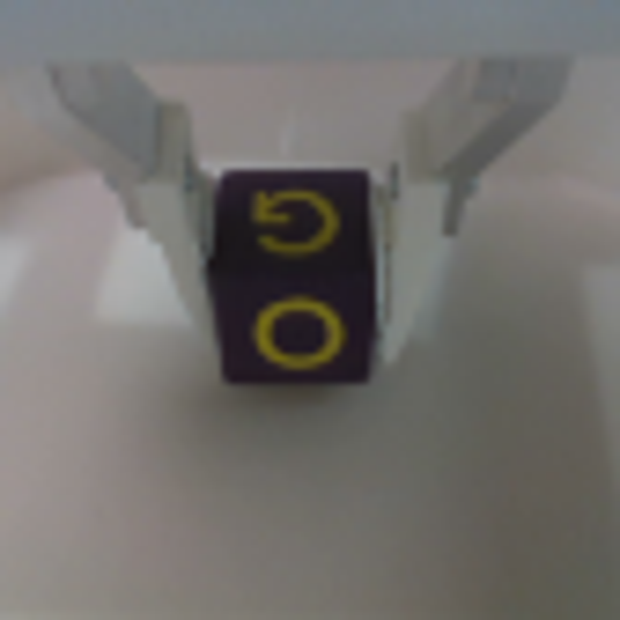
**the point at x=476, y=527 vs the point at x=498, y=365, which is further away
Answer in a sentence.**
In terms of distance to the camera, between the point at x=476, y=527 and the point at x=498, y=365 the larger belongs to the point at x=498, y=365.

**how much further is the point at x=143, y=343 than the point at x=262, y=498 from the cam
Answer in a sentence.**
With the point at x=262, y=498 set to zero depth, the point at x=143, y=343 sits at 29 millimeters.

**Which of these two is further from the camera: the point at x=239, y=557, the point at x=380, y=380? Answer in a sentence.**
Ranking the point at x=239, y=557 and the point at x=380, y=380 by depth, the farther comes out as the point at x=380, y=380.

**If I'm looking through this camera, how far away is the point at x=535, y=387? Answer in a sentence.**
The distance between the camera and the point at x=535, y=387 comes out to 199 millimeters.

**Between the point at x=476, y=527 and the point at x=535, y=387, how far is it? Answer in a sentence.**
The real-world distance between the point at x=535, y=387 and the point at x=476, y=527 is approximately 43 millimeters.

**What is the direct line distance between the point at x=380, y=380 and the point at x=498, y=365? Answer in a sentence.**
The vector from the point at x=380, y=380 to the point at x=498, y=365 has a length of 31 millimeters.

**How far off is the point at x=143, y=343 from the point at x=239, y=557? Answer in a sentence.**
The point at x=239, y=557 and the point at x=143, y=343 are 67 millimeters apart.

